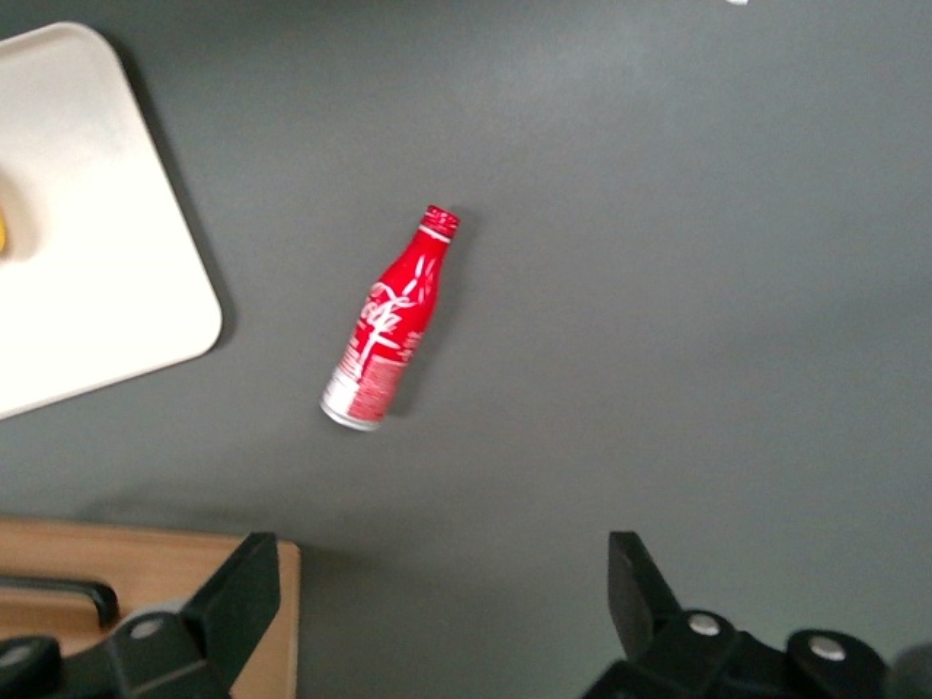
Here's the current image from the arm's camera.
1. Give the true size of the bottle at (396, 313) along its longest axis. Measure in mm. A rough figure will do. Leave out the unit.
188
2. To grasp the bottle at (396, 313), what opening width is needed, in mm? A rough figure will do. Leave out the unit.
50
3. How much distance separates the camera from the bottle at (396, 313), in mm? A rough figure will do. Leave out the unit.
426
